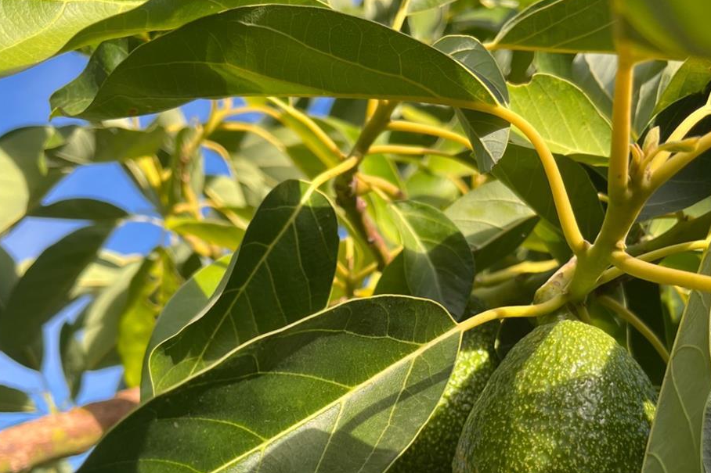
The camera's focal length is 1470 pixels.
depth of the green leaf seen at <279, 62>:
48.7 cm
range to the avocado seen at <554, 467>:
48.9 cm
